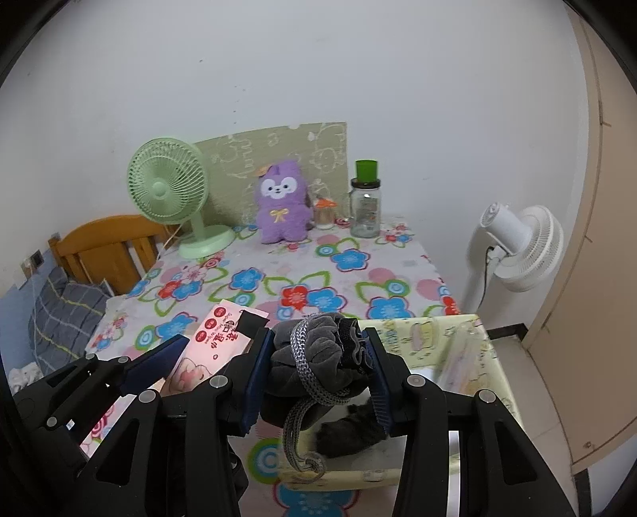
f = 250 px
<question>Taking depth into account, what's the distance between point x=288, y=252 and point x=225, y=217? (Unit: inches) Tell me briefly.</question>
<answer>Roughly 11.7 inches.</answer>
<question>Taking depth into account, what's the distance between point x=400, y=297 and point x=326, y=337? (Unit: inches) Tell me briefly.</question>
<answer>Roughly 13.6 inches.</answer>
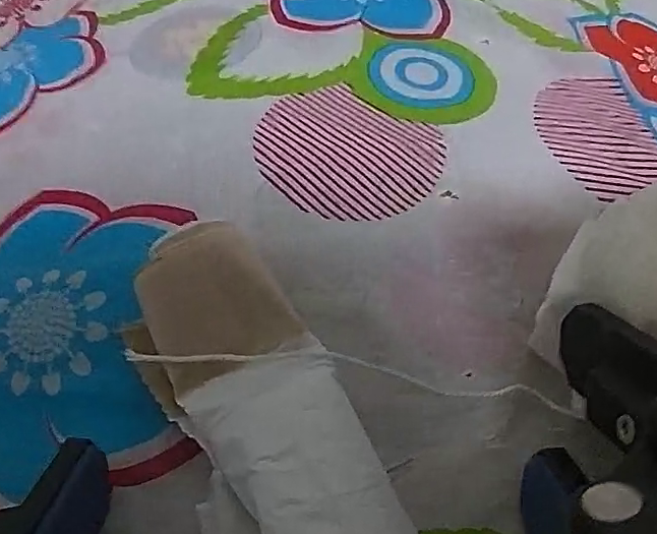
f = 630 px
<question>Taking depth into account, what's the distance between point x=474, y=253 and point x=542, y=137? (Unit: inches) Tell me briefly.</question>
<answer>Roughly 2.1 inches.</answer>
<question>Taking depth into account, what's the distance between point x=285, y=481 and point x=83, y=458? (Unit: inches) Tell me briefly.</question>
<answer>Roughly 1.4 inches.</answer>
